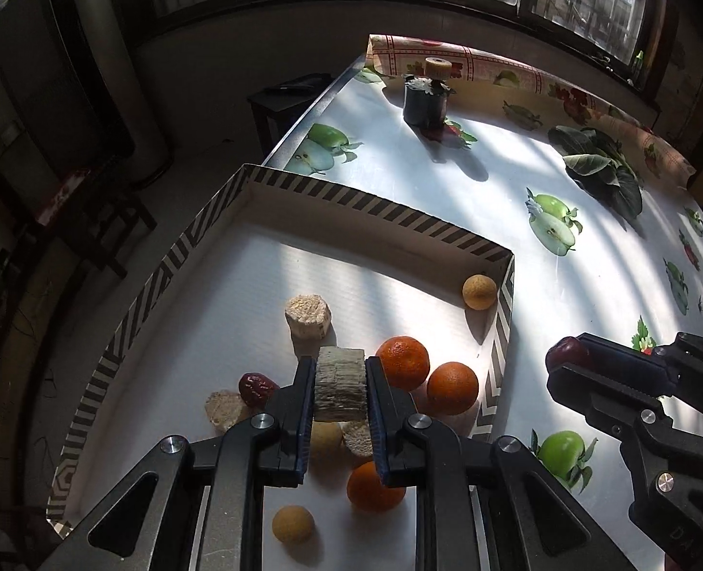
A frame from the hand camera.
Is the spot at (343, 201) or the spot at (414, 498) the nearer one?
spot at (414, 498)

Which is closer to the camera if you compare the spot at (542, 159) and the spot at (552, 283)?
spot at (552, 283)

Say whether the spot at (108, 244) is located less than 600 mm from the camera that shot this. Yes or no?
no

The spot at (153, 151) — depth? [millimeters] Digits only.
1349

